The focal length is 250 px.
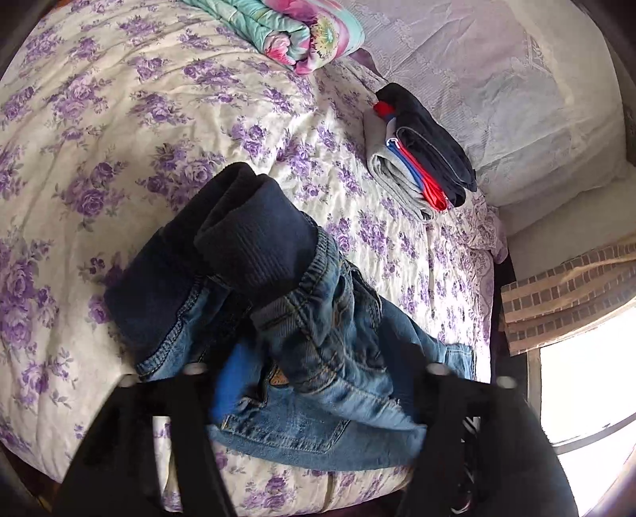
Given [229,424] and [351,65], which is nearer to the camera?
[229,424]

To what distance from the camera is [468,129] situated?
61.4 centimetres

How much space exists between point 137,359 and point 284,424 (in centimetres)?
10.6

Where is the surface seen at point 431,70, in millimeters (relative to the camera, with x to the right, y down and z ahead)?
(362, -597, 525)

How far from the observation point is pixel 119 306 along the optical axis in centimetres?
9.8

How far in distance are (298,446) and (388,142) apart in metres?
0.428

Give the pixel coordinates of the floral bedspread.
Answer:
(119,119)

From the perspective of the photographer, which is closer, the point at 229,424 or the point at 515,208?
the point at 229,424

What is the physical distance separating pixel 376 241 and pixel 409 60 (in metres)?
0.660

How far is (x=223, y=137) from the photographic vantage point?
0.634 ft

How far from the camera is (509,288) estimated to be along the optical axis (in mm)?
741

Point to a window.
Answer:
(576,390)

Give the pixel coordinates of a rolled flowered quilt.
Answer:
(294,31)

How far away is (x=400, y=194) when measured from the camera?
44.4 centimetres

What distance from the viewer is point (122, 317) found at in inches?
3.84

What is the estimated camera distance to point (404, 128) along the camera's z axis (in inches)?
12.74

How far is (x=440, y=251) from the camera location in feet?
1.782

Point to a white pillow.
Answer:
[516,99]

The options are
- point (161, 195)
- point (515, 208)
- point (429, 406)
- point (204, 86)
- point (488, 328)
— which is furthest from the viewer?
point (515, 208)

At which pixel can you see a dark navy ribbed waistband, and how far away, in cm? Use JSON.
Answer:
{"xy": [254, 238], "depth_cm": 10.8}

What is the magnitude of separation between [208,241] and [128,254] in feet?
0.212

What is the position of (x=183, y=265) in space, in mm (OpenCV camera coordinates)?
(-72, 2, 119)
